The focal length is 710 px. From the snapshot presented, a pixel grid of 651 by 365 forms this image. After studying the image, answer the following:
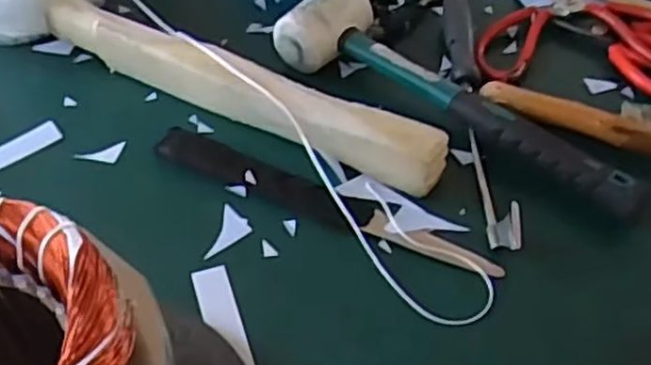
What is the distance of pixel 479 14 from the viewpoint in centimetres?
59.8

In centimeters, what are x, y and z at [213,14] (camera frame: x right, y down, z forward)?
(-9.5, -14.1, 61.0)

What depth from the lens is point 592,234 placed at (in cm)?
43.5

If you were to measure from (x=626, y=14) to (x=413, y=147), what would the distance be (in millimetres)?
223

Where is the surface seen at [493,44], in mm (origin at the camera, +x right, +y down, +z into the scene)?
(130, -107, 568)

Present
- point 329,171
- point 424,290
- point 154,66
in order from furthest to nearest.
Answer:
point 154,66 → point 329,171 → point 424,290

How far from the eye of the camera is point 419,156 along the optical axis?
44.1 cm

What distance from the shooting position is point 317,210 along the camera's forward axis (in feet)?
1.48

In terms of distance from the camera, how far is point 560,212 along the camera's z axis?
0.44m

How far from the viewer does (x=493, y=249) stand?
17.04 inches

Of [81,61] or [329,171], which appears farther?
[81,61]

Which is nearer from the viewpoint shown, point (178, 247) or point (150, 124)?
point (178, 247)

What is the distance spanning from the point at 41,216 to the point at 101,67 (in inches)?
12.69

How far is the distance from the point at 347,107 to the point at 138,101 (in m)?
0.17

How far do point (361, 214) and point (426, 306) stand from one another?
7.4 cm

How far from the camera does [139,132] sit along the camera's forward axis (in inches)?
20.24

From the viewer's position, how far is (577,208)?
0.44 metres

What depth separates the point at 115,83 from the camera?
556 mm

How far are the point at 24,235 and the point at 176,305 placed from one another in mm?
154

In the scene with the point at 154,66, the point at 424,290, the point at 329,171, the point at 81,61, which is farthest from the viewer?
the point at 81,61

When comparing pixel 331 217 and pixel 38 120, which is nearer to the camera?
pixel 331 217

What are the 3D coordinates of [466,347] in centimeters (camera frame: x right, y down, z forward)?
(7.9, 9.2, 39.6)

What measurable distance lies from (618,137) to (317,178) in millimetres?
199
